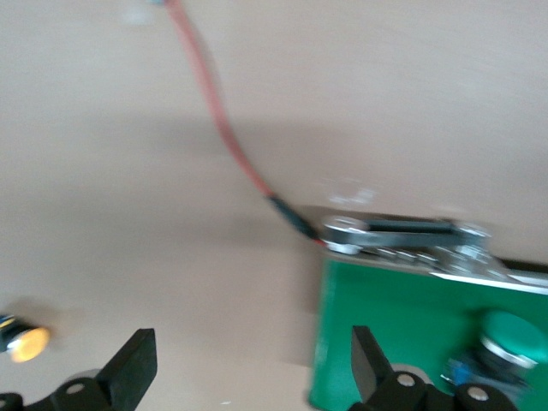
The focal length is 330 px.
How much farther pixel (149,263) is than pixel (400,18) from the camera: 11.7 centimeters.
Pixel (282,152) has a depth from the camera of 30.0 centimeters.
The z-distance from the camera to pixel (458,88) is 25.8 centimeters.
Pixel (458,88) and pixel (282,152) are 15.0 centimeters apart.
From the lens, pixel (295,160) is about 30.0 centimeters away.
